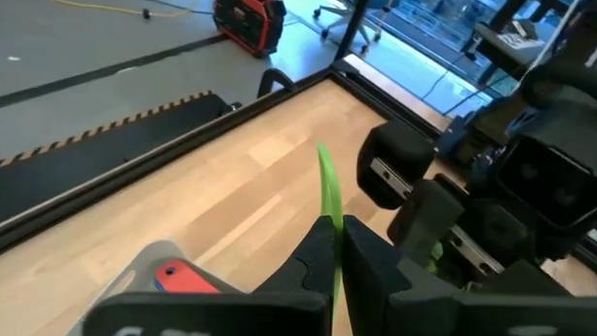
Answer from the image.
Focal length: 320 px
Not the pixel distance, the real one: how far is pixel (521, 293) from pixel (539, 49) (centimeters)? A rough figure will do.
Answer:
approximately 113 cm
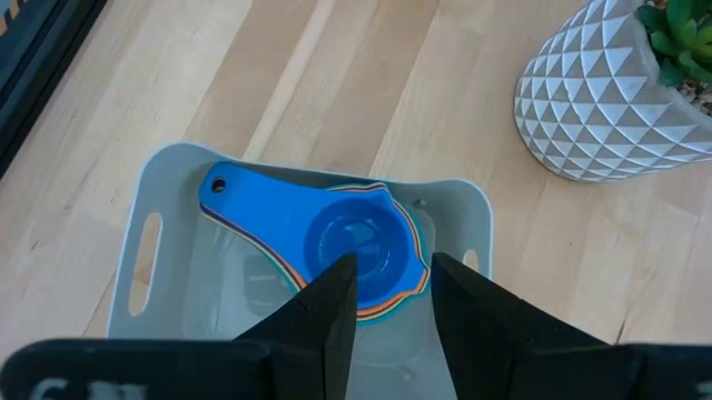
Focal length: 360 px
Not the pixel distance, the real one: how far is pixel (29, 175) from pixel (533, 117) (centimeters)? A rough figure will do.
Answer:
approximately 37 cm
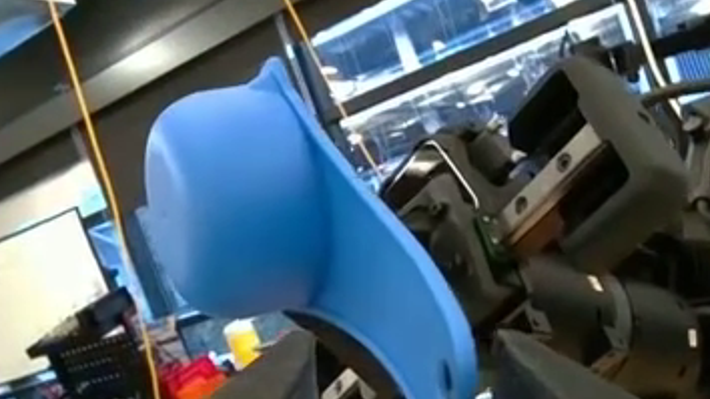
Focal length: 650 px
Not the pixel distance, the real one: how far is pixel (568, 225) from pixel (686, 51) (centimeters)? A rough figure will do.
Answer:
approximately 93 cm
